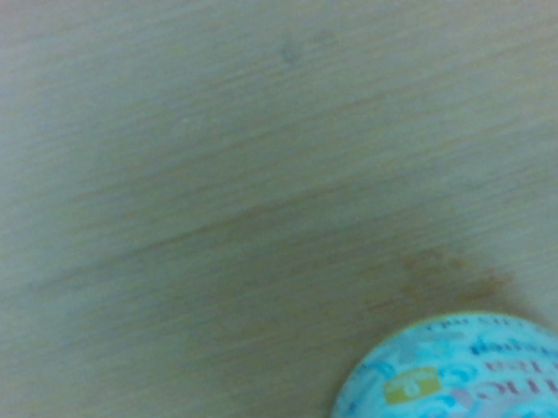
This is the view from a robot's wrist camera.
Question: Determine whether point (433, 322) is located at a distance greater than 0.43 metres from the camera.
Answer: No

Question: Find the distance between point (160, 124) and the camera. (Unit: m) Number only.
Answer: 0.196

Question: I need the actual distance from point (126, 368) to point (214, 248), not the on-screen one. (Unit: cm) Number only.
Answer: 2.9

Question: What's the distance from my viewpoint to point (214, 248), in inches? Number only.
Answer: 7.9

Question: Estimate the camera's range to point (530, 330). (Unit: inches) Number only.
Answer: 7.7

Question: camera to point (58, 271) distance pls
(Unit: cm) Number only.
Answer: 20.0

